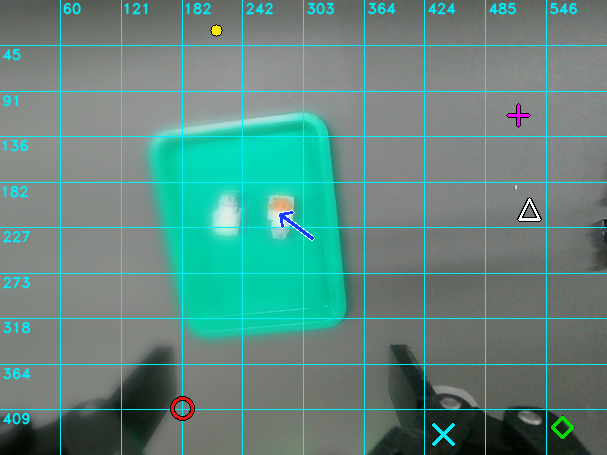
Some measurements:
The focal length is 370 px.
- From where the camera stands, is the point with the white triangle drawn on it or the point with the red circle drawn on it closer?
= point with the white triangle drawn on it
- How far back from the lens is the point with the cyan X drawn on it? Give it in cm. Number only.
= 9.1
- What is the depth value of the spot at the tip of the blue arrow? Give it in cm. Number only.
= 55.1
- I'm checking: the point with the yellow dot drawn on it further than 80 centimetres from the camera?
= no
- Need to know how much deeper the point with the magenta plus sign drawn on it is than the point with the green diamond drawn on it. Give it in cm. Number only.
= 43.1
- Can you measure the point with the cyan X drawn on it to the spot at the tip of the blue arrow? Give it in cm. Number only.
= 47.2
